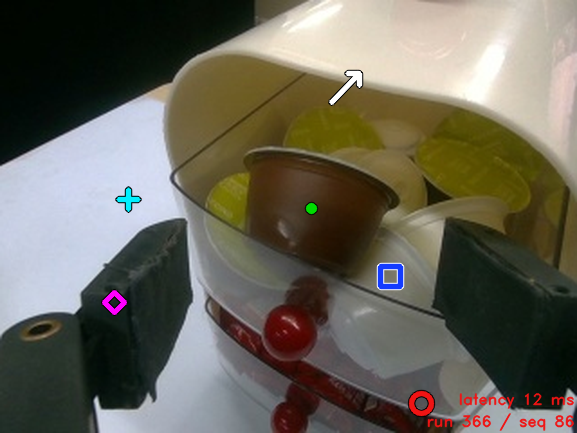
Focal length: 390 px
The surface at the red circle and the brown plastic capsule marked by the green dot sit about 81 mm from each other.
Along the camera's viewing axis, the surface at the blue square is 129 mm out.
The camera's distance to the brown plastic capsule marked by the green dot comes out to 114 mm.
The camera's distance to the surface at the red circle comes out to 136 mm.
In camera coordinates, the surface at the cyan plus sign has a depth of 371 mm.
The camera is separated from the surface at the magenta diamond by 64 mm.
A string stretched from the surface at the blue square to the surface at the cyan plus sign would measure 307 mm.
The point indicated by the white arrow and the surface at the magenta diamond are 67 mm apart.
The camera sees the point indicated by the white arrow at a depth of 86 mm.
